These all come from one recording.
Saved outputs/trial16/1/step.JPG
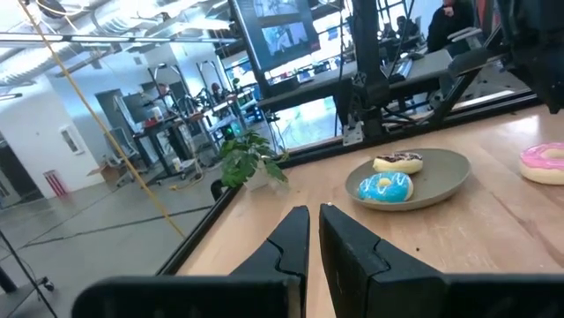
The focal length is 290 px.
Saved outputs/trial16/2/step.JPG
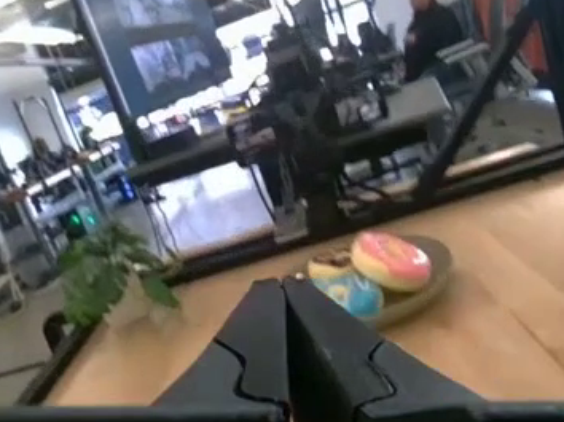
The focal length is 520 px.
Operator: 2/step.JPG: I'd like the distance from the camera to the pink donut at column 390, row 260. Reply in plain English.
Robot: It's roughly 51.2 cm from the lens.
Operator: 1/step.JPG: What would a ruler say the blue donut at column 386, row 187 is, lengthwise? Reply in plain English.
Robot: About 8.7 cm, I think.
